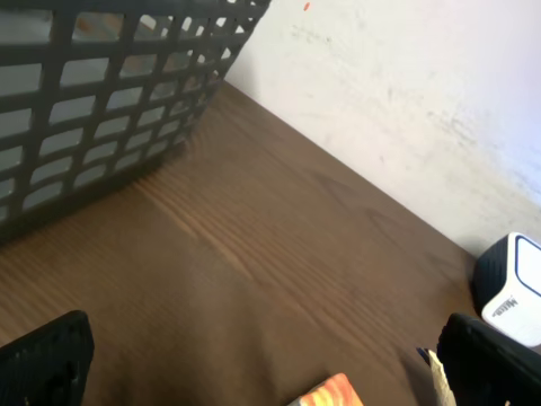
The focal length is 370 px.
How big is the sideways gap from the hand to the grey plastic basket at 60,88, and which way (m)? Answer in a sentence.

The lateral move that lines the hand up with the grey plastic basket is 0.091m to the left.

Advance the TCP 0.048m along its approach direction: would it remain short of the grey plastic basket? Reply YES or NO.

YES

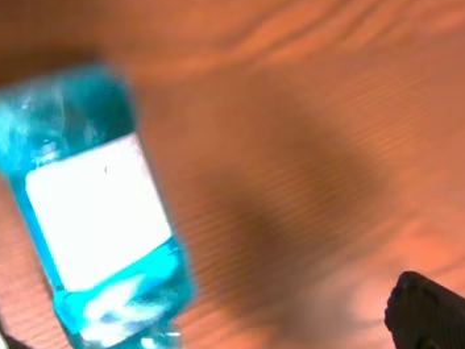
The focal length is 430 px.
How big is the sideways gap from the hand to the teal bottle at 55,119, and which way (m)? Answer in a sentence.

The lateral move that lines the hand up with the teal bottle is 0.059m to the left.

Advance the TCP 0.06m along its approach direction: would it remain short of the teal bottle? Reply YES or NO.

YES

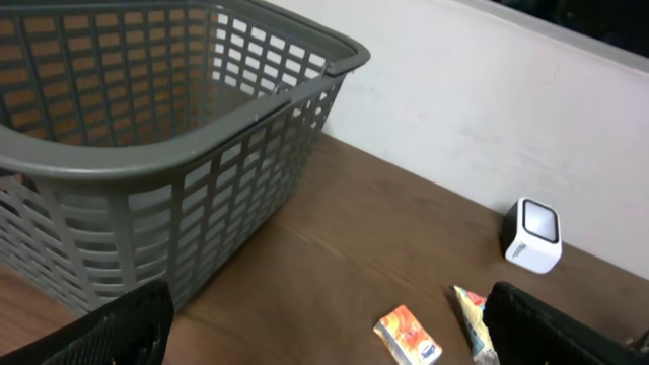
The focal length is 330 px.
How big is the sideways gap from the hand to the packet at 472,302, and which way (m)? Answer in a sentence.

The lateral move that lines the hand up with the packet at 472,302 is 0.201m to the right.

Advance the TCP 0.17m along its approach direction: would it remain short of the packet at 472,302? Reply YES or NO.

YES

